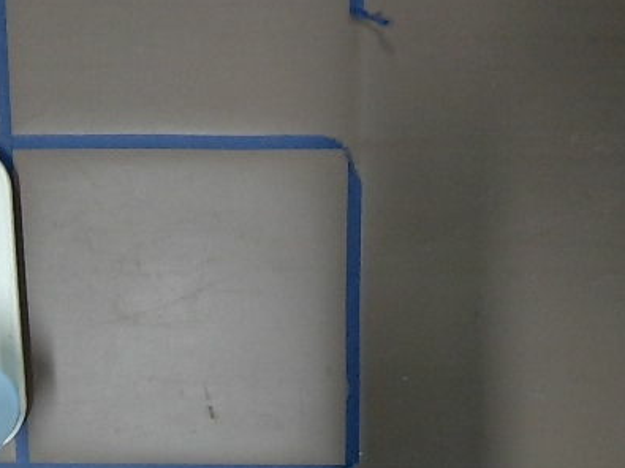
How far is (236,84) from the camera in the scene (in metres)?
0.50

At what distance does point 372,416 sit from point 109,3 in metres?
0.34

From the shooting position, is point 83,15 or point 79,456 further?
point 79,456

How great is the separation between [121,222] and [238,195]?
8.4cm

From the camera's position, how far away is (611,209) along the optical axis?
512mm

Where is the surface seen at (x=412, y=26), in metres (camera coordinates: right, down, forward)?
(0.066, -0.139, 0.496)

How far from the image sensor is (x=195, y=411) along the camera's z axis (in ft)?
1.71

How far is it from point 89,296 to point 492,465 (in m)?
0.32

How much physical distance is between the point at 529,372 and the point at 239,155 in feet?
0.84

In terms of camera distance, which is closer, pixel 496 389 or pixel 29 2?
pixel 29 2

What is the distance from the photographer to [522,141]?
50.6cm

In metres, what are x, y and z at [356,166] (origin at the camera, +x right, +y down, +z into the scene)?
(0.030, -0.046, 0.506)

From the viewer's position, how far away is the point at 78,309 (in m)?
0.51

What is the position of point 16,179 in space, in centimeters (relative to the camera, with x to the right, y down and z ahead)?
(-20.5, -3.8, 50.3)

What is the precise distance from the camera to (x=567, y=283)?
517 millimetres

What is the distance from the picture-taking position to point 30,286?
511mm

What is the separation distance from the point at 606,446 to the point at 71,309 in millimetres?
397

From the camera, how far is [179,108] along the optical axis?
49.9 centimetres

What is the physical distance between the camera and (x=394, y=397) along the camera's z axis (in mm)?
524

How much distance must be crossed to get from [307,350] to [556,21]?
280 mm
